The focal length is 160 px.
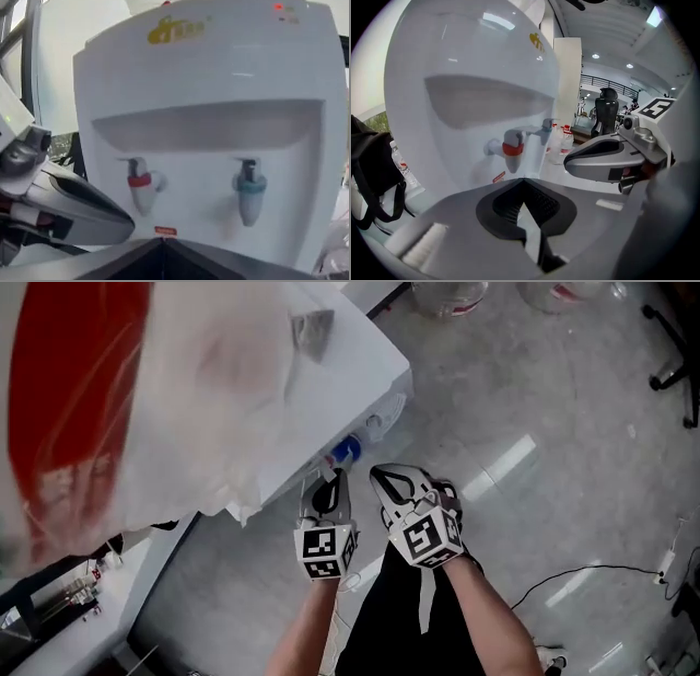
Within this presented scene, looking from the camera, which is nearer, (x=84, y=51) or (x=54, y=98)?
(x=84, y=51)

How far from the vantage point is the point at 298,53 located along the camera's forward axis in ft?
0.356

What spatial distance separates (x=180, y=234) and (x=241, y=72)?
0.636ft

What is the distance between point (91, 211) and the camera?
0.373 feet

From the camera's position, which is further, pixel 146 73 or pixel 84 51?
pixel 84 51

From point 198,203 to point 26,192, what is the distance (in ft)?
0.521

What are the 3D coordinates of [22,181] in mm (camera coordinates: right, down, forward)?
(-106, 27, 84)

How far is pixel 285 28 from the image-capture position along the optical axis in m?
0.108

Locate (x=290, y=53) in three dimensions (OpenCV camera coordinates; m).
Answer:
(0.093, -0.071, 0.111)

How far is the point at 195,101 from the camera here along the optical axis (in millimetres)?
143

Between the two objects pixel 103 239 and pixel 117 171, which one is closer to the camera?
pixel 103 239

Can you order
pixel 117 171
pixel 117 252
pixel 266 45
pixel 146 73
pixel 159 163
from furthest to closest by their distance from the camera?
pixel 117 171, pixel 159 163, pixel 146 73, pixel 266 45, pixel 117 252

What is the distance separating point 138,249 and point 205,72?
0.464 ft

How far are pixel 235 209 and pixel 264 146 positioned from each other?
7.3cm

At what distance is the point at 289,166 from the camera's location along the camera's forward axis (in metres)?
0.131

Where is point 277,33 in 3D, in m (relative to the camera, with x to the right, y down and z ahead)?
(0.084, -0.088, 0.110)

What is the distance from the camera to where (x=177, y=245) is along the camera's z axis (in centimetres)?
8.7

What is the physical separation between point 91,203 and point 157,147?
0.085m

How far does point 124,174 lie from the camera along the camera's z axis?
19.5 cm

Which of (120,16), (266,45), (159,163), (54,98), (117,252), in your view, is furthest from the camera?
(54,98)

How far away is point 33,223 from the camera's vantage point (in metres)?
0.084

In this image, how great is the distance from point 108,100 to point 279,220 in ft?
0.746

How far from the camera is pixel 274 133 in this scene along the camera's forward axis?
0.131 meters
